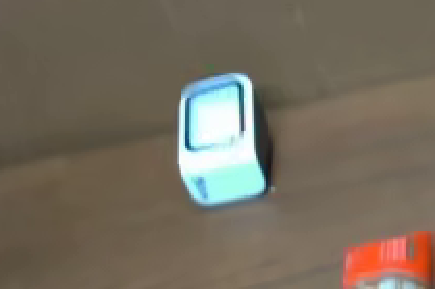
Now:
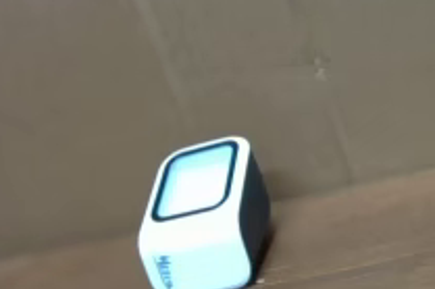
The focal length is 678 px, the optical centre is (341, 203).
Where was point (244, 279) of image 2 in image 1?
[261, 189]
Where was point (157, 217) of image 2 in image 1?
[189, 146]
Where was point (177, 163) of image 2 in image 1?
[196, 100]
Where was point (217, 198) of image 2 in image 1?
[235, 132]
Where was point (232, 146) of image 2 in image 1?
[237, 86]
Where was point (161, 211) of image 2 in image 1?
[192, 141]
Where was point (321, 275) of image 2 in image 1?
[317, 184]
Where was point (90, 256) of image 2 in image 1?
[119, 161]
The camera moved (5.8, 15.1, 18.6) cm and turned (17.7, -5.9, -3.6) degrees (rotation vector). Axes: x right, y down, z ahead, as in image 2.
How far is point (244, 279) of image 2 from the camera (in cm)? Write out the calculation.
Same point in image 1: (261, 189)
Lens distortion: small
Corrected for the turn = (261, 189) rotated by (-17.7, 5.9, 3.6) degrees = (324, 400)
Shift in y = 400 − 279 = 121 px
Pixels from centre = 400 − 203 = 197 px
Depth = (focal length × move down − pixels from centre × move ahead) / shift = (678 × 15.1 − 197 × 18.6) / 121 = (10237.8 − 3664.2) / 121 = 6573.6 / 121 = 54.3 cm
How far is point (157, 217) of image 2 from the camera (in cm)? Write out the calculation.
Same point in image 1: (189, 146)
Lens distortion: small
Corrected for the turn = (189, 146) rotated by (-17.7, 5.9, 3.6) degrees = (256, 350)
Shift in y = 350 − 217 = 133 px
Pixels from centre = 350 − 203 = 147 px
Depth = (focal length × move down − pixels from centre × move ahead) / shift = (678 × 15.1 − 147 × 18.6) / 133 = (10237.8 − 2734.2) / 133 = 7503.6 / 133 = 56.4 cm
